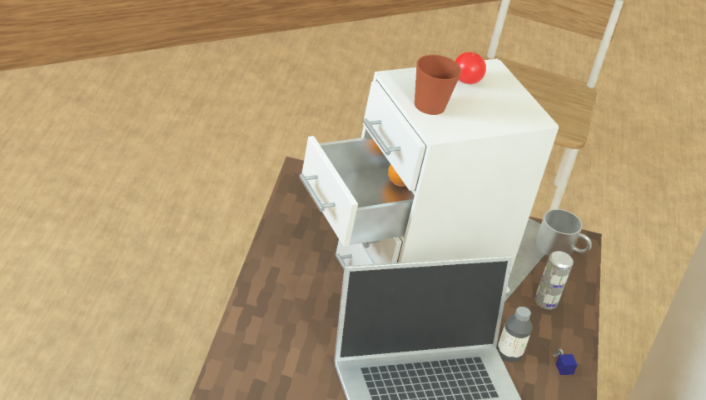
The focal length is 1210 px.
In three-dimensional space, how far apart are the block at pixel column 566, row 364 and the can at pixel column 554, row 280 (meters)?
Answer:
0.20
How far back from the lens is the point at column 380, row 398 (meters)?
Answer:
2.39
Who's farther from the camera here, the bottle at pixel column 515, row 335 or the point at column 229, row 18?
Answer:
point at column 229, row 18
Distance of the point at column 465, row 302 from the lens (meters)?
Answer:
2.48
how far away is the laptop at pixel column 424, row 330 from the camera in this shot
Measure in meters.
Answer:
2.48
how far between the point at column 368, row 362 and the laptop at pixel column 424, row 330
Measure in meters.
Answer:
0.13
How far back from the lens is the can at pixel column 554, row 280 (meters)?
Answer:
2.64
